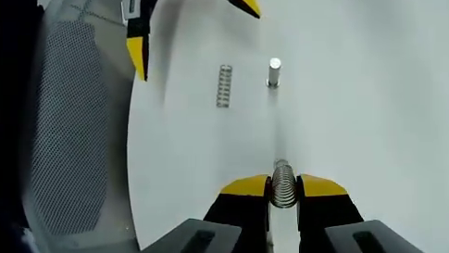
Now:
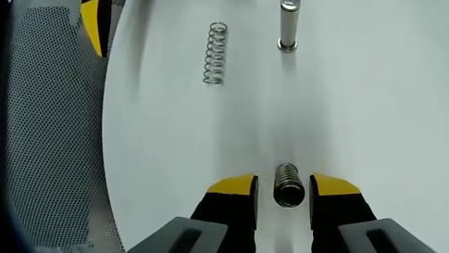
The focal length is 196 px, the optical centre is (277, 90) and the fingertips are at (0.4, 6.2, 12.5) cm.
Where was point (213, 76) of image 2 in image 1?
[223, 103]
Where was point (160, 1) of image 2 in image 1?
[180, 37]
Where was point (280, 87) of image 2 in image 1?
[270, 114]
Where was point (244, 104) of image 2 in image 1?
[245, 124]
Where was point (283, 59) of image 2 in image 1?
[270, 94]
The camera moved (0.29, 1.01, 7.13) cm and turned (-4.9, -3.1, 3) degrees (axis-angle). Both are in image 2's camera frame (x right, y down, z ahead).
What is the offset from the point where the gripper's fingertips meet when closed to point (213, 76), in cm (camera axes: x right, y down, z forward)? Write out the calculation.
Same point in image 1: (223, 103)
Lens distortion: small
Corrected for the turn = (223, 103) rotated by (4.9, 3.1, -3) degrees = (235, 89)
Disparity in x = 235 - 213 = 22 px
Pixels from centre = 235 - 277 = -42 px
Depth = (focal length * move right - pixels from centre * move ahead) / disparity = (196 * 0.29 - (-42) * 7.13) / 22 = (56.84 - (-299.46)) / 22 = 356.3 / 22 = 16.2 cm
Right of the camera = (x - centre x) * depth / focal length = (213 - 277) * 16.2 / 196 = -5.3 cm
Down from the camera = (y - centre y) * depth / focal length = (76 - 90) * 16.2 / 196 = -1.2 cm
Offset = (right, down, depth) - fingertips = (-5.3, -1.2, 16.2) - (0.4, 6.2, 12.5) = (-5.7, -7.4, 3.7) cm
Would closing now pinch that exact spot? no
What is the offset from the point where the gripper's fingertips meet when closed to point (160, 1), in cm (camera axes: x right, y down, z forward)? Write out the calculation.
Same point in image 1: (180, 37)
Lens distortion: too large to triangulate
Depth: about 18.0 cm
Right of the camera: about -13.4 cm
Down from the camera: about -10.2 cm
Offset = (right, down, depth) - fingertips = (-13.4, -10.2, 18.0) - (0.4, 6.2, 12.5) = (-13.8, -16.4, 5.5) cm
Would closing now pinch that exact spot? no
